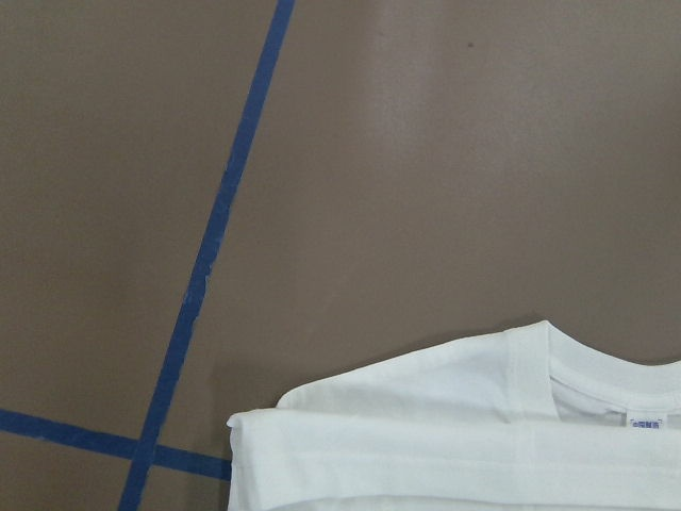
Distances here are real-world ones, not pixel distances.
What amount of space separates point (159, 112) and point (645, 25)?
33.8cm

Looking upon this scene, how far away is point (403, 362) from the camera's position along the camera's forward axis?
0.276 meters

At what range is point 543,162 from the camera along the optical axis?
31.6 cm

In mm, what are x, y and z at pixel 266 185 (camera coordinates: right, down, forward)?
(-42, -41, 281)

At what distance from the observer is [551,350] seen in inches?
11.59

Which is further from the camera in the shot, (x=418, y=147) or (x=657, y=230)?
(x=657, y=230)

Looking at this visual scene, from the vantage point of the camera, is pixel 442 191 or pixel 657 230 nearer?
pixel 442 191

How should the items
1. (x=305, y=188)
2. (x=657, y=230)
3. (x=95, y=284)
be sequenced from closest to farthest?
(x=95, y=284) → (x=305, y=188) → (x=657, y=230)

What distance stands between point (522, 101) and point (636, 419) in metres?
0.207

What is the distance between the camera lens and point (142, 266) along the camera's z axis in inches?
10.35

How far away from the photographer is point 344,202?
0.288 meters

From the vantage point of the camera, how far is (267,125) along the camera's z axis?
0.944 feet

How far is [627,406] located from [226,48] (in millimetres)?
317

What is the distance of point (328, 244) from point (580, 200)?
167 millimetres

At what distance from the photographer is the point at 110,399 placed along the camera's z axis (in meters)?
0.250

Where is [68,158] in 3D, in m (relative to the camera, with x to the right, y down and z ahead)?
(-0.146, -0.054, 0.265)

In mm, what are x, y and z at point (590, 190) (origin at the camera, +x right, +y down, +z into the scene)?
(161, -44, 320)

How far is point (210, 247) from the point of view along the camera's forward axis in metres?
0.270

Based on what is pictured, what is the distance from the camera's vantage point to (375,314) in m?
0.281

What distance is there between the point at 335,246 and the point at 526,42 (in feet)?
0.630

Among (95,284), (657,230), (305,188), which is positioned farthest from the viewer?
(657,230)

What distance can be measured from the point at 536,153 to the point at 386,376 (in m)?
0.171

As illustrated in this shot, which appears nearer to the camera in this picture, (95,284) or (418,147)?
(95,284)
